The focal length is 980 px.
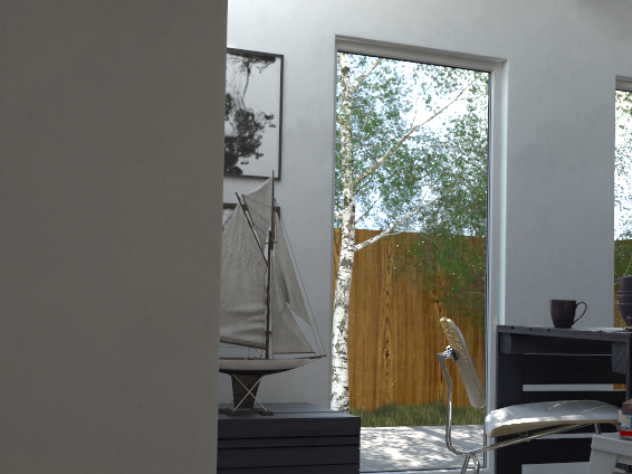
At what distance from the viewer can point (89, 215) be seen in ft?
7.65

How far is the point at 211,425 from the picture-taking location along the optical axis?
2.44 metres

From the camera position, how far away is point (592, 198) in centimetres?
526

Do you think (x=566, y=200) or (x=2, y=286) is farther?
(x=566, y=200)

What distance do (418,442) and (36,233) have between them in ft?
9.84

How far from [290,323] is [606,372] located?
55.6 inches

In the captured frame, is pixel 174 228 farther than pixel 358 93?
No

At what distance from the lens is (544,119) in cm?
515

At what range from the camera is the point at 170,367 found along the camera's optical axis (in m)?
2.40

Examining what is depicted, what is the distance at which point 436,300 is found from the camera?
4931 millimetres

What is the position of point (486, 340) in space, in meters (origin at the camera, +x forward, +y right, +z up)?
(5.04, 0.86, -0.53)

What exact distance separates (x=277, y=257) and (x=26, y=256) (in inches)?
71.0

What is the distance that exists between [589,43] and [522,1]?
46 centimetres

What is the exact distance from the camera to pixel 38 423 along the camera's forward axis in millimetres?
2257

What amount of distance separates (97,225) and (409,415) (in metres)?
2.83

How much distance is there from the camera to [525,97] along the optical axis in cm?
510

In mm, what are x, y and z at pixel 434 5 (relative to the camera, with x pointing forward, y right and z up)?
(4899, 595, 1146)

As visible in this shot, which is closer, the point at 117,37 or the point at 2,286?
the point at 2,286

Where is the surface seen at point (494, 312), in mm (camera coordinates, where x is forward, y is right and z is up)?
(5027, 898, -386)

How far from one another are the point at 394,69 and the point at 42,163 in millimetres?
2879

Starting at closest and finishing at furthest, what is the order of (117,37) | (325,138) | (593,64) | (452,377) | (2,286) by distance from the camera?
(2,286) → (117,37) → (325,138) → (452,377) → (593,64)

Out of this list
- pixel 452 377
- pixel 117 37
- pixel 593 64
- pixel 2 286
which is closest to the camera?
pixel 2 286

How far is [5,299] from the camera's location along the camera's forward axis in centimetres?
224
